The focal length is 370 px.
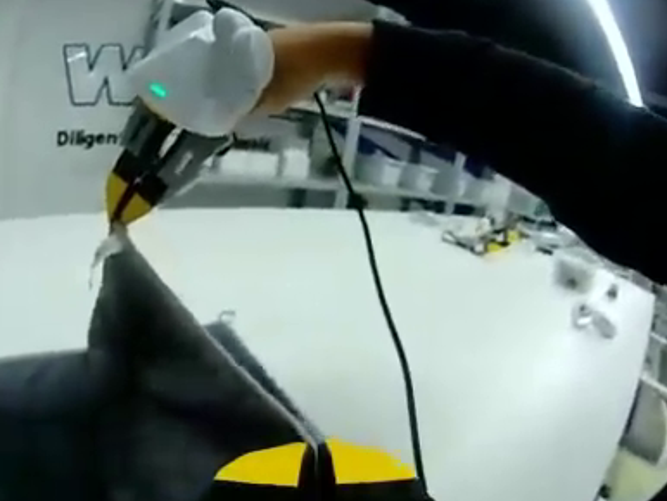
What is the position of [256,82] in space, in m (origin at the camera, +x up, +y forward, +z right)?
(0.095, 0.187, -0.041)

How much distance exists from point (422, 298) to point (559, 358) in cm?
29.8

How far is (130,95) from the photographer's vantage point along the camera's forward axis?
86.45 inches

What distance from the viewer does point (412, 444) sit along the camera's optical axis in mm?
324

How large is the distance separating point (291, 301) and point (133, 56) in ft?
8.292

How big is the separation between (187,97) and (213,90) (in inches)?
0.59

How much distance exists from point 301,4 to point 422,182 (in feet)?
6.933

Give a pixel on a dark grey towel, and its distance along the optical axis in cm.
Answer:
(82,458), 20.7 cm

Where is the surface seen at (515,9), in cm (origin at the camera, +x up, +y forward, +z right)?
(241.5, 271.6, 182.3)

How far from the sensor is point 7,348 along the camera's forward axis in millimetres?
303

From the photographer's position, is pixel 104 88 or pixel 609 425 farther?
pixel 104 88

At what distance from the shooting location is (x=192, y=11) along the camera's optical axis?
182.3cm

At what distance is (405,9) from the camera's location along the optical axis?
3213 mm

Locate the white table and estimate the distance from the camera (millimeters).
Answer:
(479, 334), 597 millimeters

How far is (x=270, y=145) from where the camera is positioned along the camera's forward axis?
3048 mm

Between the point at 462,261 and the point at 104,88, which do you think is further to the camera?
the point at 104,88

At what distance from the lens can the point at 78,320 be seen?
1.329 ft

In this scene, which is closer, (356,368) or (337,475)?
(337,475)

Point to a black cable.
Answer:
(375, 273)

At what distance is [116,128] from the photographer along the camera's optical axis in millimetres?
2214
